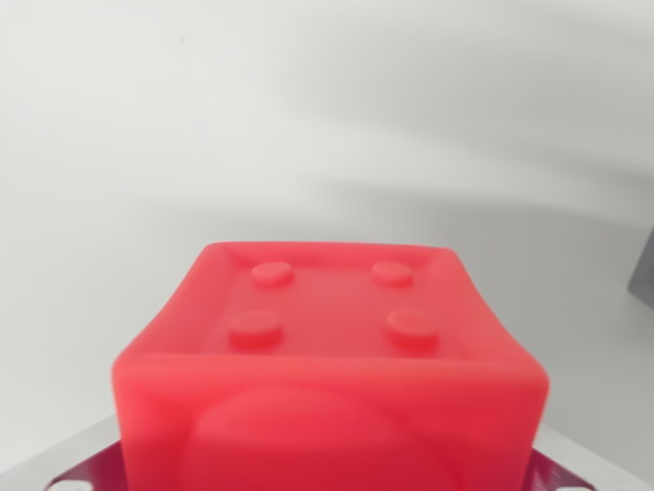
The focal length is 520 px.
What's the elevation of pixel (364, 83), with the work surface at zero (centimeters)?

0.0 cm

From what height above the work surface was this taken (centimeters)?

19.9 cm

